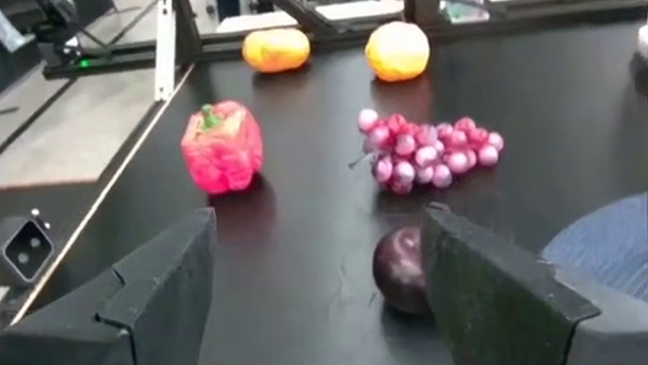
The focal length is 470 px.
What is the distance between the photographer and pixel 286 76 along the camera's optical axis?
2.125ft

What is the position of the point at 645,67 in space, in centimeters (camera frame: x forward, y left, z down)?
(17.1, -11.2, -4.0)

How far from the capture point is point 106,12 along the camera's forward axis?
3.64 m

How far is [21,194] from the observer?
2.08m

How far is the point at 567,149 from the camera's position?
1.455 ft

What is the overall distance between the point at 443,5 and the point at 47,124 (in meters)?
2.64

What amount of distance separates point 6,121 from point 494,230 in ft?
10.49

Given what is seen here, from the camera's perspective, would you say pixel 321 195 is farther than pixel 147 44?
No

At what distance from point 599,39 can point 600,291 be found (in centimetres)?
62.8

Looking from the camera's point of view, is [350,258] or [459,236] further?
[350,258]

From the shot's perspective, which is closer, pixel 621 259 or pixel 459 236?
pixel 459 236

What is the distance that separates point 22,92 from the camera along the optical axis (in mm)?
3064

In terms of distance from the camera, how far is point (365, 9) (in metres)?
0.75

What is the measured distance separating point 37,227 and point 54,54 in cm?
48.1

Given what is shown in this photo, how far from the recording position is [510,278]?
7.4 centimetres

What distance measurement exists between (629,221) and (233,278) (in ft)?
0.99

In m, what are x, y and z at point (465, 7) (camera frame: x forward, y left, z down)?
(0.666, -0.198, -0.246)

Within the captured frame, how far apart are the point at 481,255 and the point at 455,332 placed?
1.9 centimetres

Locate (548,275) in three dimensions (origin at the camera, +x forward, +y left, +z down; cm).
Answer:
(7.5, -3.4, 1.4)

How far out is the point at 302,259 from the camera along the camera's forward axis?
0.39 meters

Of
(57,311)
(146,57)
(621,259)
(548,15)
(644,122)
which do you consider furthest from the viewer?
(146,57)

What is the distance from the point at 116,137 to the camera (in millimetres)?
2355

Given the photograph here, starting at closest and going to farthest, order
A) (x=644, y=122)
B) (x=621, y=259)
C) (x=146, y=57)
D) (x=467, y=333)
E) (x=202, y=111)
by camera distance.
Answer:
(x=467, y=333) → (x=621, y=259) → (x=202, y=111) → (x=644, y=122) → (x=146, y=57)
